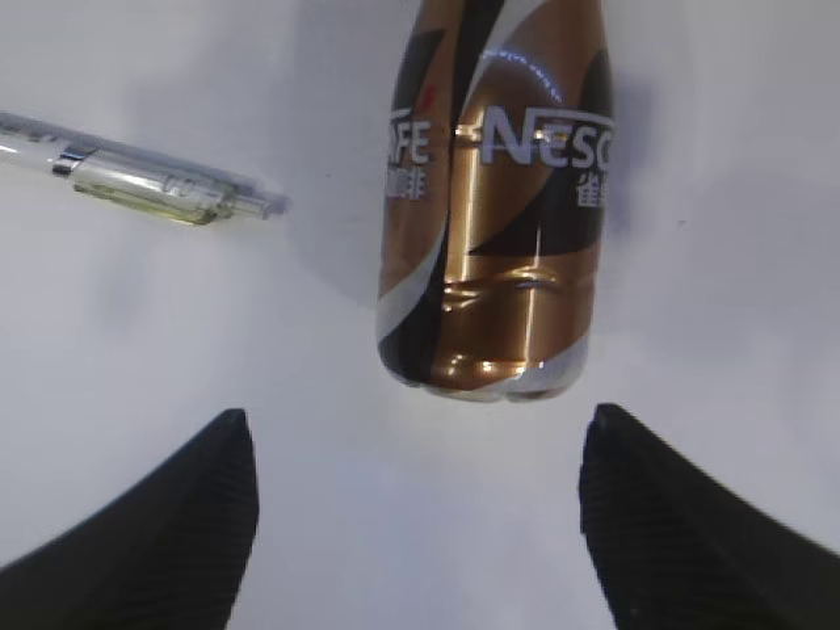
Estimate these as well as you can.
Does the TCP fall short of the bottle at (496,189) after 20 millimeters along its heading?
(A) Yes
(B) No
(A) Yes
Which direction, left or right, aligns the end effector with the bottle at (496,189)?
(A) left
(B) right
(B) right
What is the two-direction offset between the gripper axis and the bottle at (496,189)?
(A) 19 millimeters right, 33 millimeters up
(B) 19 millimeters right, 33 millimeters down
(A) 19 millimeters right, 33 millimeters up
